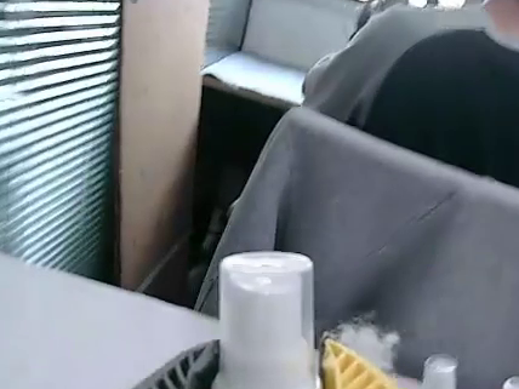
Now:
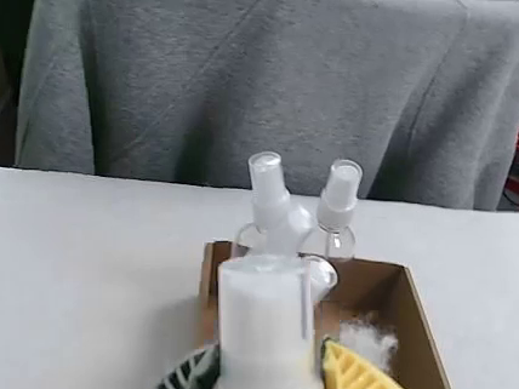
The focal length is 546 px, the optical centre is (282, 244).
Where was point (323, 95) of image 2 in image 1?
[488, 296]
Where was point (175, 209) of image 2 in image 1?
hidden
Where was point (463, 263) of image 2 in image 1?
out of view
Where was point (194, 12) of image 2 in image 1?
[381, 207]
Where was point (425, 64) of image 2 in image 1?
out of view
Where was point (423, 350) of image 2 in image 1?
out of view
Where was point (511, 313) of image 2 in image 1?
out of view
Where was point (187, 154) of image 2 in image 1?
hidden
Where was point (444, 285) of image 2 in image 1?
out of view
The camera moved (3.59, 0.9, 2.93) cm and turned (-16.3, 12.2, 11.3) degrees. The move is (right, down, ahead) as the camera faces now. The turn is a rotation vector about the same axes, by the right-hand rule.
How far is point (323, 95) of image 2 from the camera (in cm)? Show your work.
In image 1: (488, 296)
Lens distortion: small
With the camera's turn undone = (488, 296) rotated by (16.3, -12.2, -11.3) degrees = (357, 112)
Disparity in x = 357 - 323 = 34 px
Pixels from centre = 357 - 282 = 75 px
Depth = (focal length × move right - pixels from centre × move ahead) / disparity = (546 × 3.59 - 75 × 2.93) / 34 = (1960.14 - 219.75) / 34 = 1740.39 / 34 = 51.2 cm
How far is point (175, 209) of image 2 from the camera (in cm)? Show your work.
In image 1: hidden, so can't triangulate
Depth by eye ≈ 48.4 cm
